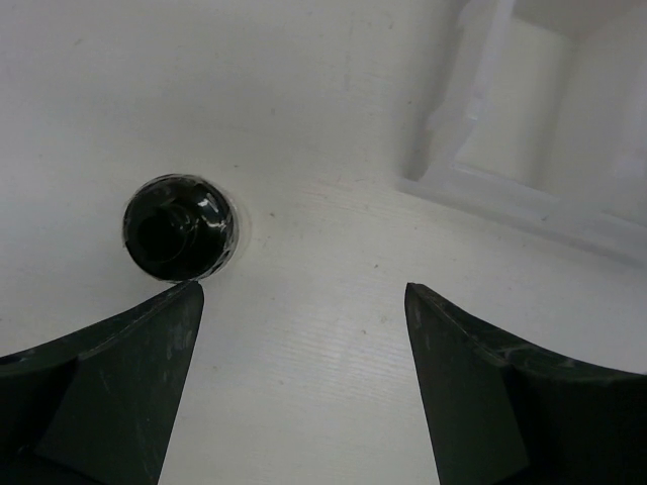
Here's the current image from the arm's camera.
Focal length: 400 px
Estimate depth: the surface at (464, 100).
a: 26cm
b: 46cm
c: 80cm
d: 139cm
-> a
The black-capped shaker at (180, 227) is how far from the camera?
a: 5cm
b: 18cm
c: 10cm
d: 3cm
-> b
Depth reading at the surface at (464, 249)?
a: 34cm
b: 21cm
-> a
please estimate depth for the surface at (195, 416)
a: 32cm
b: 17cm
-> a
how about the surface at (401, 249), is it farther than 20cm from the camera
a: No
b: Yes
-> b
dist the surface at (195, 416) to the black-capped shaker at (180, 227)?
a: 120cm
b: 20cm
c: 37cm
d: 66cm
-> b
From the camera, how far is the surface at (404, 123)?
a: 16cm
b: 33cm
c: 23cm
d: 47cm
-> b
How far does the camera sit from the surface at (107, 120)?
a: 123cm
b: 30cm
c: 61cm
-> b
